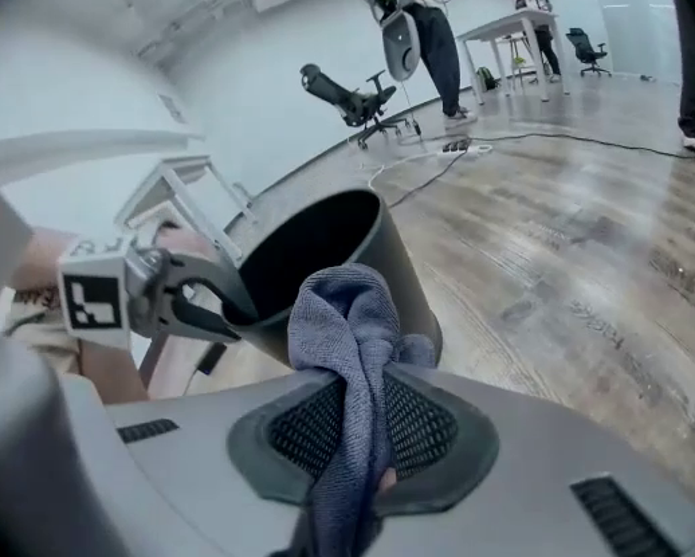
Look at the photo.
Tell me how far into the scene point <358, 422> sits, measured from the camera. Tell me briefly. Relative to the camera, point <358, 422> sits at a depth of 9.5 cm.
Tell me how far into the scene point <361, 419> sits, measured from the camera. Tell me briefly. Relative to the camera, point <361, 419> sits at a depth of 9.6 cm.
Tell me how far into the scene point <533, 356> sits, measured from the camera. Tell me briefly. Relative to the camera, point <533, 356> sits at a depth of 21.9 cm.
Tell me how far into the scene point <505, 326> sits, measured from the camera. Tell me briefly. Relative to the camera, point <505, 326> sits at a depth of 27.1 cm.
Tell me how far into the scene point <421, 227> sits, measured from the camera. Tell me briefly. Relative to the camera, point <421, 227> sits at a depth of 55.5 cm.
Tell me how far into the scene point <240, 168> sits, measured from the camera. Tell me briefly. Relative to the camera, point <240, 168> sits at a depth of 309.8 cm.
